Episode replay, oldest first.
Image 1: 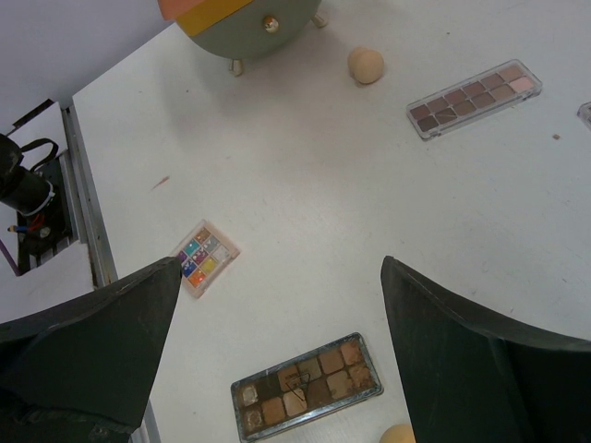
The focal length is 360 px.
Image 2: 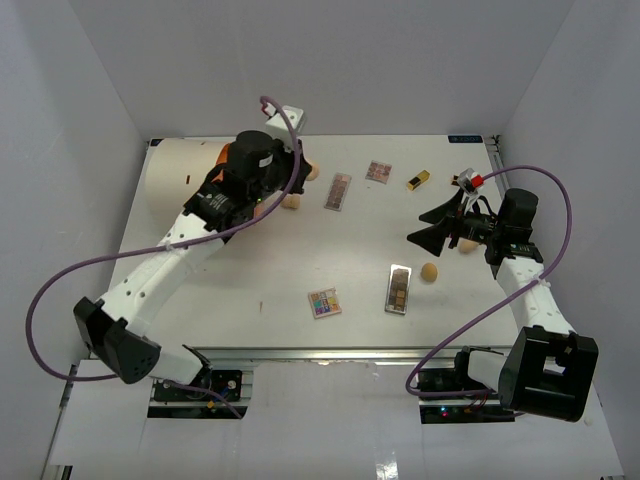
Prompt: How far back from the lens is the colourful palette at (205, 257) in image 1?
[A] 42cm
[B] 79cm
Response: A

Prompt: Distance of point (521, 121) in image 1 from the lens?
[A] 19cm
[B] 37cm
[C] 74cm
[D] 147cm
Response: B

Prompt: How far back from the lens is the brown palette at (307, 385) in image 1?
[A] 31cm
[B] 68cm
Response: A

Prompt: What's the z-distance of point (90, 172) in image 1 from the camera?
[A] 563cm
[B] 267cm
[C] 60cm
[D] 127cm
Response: C

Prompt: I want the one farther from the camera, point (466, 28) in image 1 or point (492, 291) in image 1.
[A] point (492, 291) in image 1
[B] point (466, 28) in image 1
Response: B

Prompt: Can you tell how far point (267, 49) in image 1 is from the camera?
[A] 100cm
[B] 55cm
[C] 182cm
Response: B

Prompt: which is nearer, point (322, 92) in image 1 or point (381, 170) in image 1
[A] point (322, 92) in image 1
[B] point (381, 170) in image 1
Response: B

